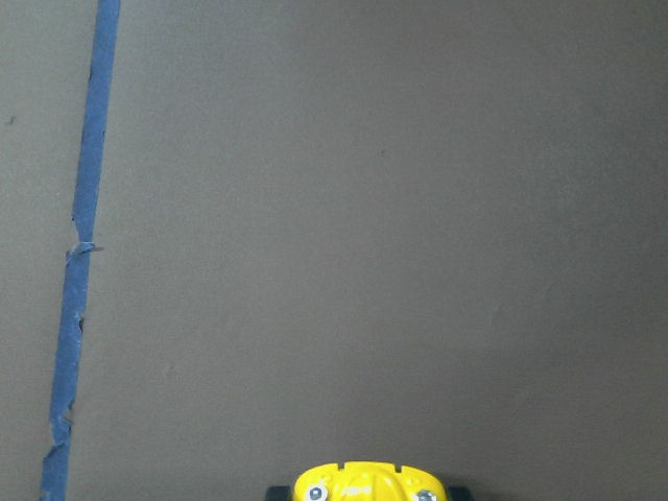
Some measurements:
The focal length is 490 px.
Depth of the point at (341, 236) from the viewer?

191mm

Tell me how far into the scene the point at (23, 438) sits, measured from the camera.

187mm

What's the range from the camera to the point at (448, 148)?

193mm

How far apart are the point at (563, 270) and the point at (408, 415) in real space, point to point?

79mm

How far into the scene is the point at (408, 415), counting from the camera?

177mm

What depth would a depth sensor at the camera report for the point at (563, 270)?

181mm

